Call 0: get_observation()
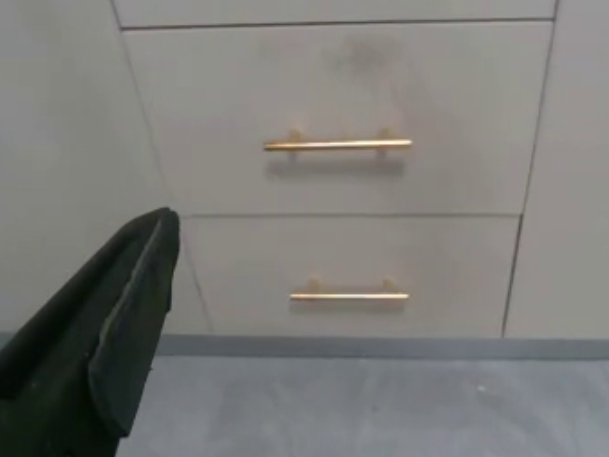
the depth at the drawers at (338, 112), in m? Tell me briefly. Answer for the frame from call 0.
Its depth is about 0.610 m.
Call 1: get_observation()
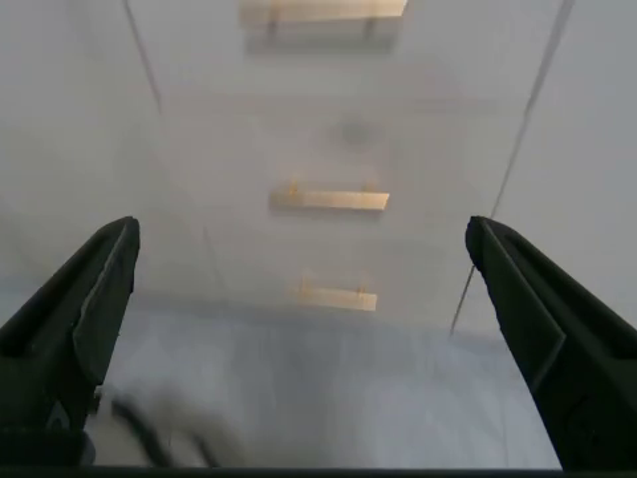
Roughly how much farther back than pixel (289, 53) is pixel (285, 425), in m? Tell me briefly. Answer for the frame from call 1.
Roughly 0.292 m farther from the camera.
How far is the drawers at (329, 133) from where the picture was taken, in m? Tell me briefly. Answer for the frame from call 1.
Roughly 0.508 m.
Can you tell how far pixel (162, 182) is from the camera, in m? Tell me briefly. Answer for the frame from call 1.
About 0.620 m.
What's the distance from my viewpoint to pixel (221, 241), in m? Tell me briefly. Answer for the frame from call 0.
Approximately 0.756 m.
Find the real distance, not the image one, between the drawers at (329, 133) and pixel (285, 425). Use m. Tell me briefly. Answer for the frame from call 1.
It's about 0.488 m.
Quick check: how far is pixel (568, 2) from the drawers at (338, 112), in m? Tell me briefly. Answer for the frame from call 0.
Approximately 0.237 m.
